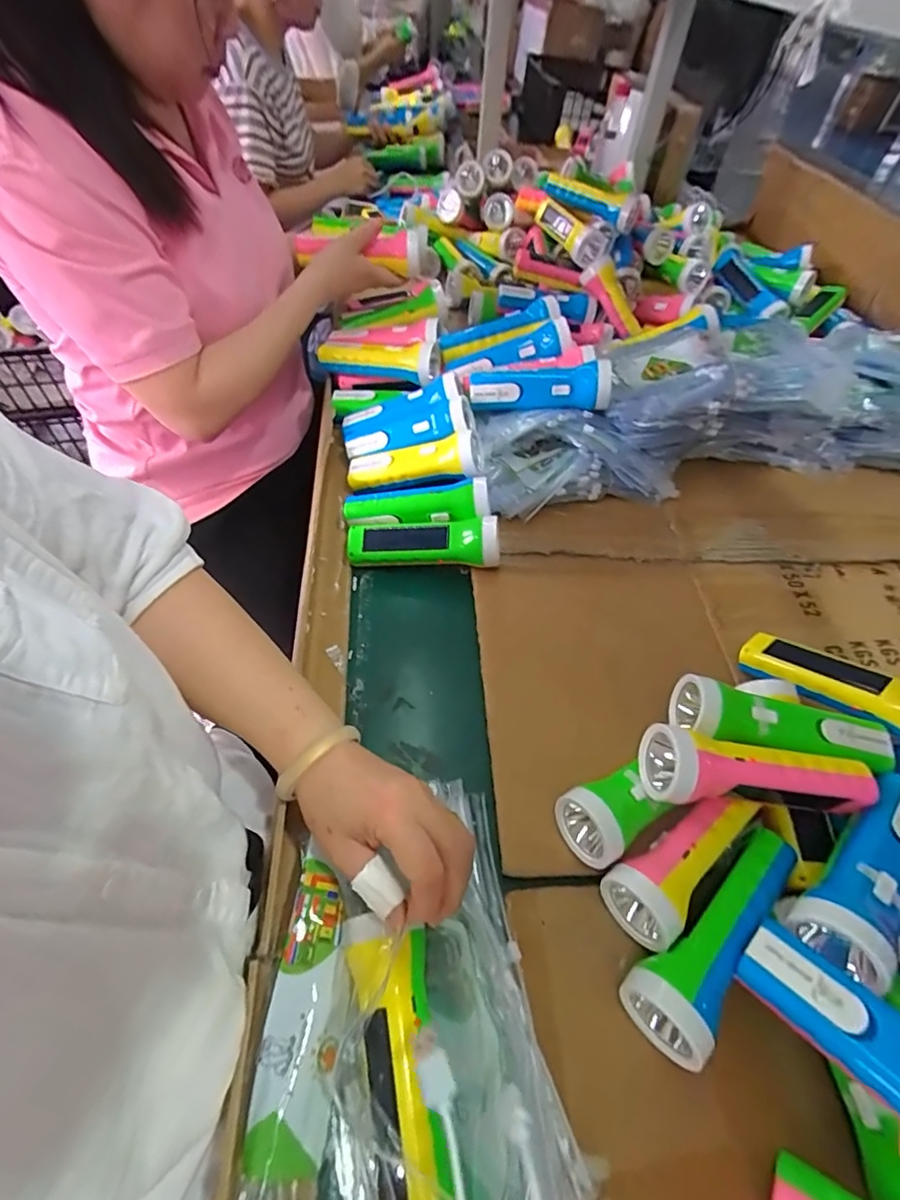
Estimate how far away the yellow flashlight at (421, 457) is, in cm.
61.2
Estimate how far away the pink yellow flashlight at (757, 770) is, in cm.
37.8
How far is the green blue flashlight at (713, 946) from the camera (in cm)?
34.5
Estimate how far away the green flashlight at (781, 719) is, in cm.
40.7
